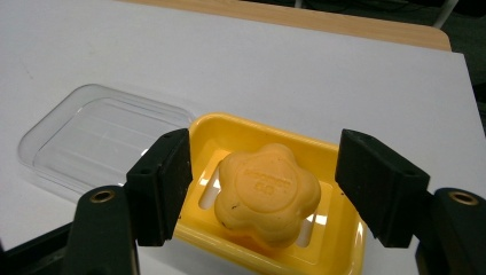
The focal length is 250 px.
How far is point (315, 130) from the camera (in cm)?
22.4
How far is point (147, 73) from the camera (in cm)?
27.7
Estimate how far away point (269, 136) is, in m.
0.181
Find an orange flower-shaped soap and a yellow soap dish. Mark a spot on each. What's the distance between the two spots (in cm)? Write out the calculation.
Orange flower-shaped soap: at (267, 191), depth ~ 14.1 cm
Yellow soap dish: at (344, 245), depth ~ 14.1 cm
Difference in the image plane ~ 5.3 cm
Depth difference = 14.1 - 14.1 = 0.0 cm
Total distance = sqrt(difference in the image plane**2 + depth difference**2) = sqrt(5.3**2 + 0.0**2) = 5.3 cm
